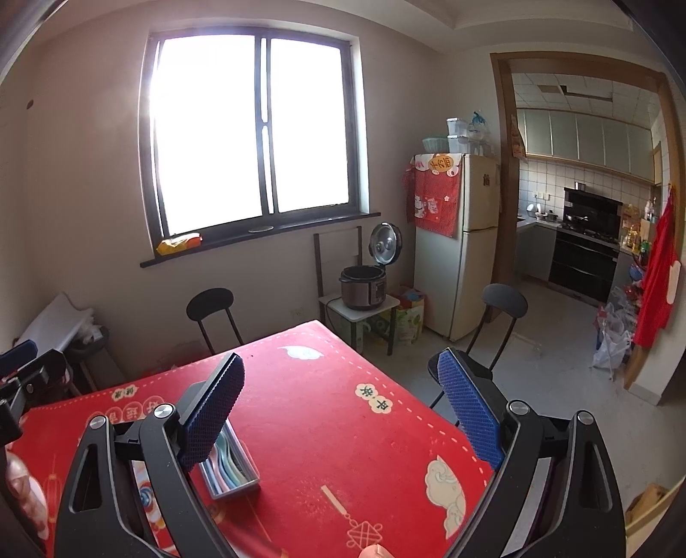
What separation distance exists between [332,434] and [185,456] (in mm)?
502

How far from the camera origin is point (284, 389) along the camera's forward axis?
62.2cm

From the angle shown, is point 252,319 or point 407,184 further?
point 407,184

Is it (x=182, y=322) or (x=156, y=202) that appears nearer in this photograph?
(x=156, y=202)

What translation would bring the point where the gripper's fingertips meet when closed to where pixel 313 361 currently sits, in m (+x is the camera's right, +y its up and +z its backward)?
(-0.071, -0.176, -0.595)

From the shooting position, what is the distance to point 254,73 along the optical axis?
1180mm

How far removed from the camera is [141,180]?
3.349 ft

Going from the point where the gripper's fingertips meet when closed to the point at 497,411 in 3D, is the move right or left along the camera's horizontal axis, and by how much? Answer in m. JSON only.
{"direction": "right", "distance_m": 0.054}

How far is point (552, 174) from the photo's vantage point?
248.7 cm

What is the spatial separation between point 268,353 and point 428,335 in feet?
5.190

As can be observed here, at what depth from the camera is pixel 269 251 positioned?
59.27 inches

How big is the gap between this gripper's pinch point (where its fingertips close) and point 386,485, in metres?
0.410

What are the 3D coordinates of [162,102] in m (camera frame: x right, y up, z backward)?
(-0.970, 1.011, -0.949)

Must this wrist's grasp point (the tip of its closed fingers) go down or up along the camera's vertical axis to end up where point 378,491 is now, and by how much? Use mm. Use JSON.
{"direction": "down", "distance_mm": 325}

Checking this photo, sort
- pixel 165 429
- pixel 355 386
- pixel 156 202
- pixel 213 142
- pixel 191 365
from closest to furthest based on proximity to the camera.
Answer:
1. pixel 165 429
2. pixel 355 386
3. pixel 191 365
4. pixel 156 202
5. pixel 213 142

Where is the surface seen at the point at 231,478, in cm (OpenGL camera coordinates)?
(-19.8, -35.8, -36.7)

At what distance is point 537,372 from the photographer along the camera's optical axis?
56.26 inches

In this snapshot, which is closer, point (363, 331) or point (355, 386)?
point (355, 386)

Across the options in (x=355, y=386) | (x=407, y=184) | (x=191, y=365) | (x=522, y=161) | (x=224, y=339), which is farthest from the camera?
(x=522, y=161)

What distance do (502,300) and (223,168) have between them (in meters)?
1.613

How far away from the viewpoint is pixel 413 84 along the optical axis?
167.4cm

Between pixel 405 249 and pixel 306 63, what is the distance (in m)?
1.639

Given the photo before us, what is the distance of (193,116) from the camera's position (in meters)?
1.102

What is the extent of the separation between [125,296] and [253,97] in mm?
1362

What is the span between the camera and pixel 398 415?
1.724 feet

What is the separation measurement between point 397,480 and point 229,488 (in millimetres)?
306

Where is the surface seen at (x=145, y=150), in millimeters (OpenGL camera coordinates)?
(-1014, 716, -985)
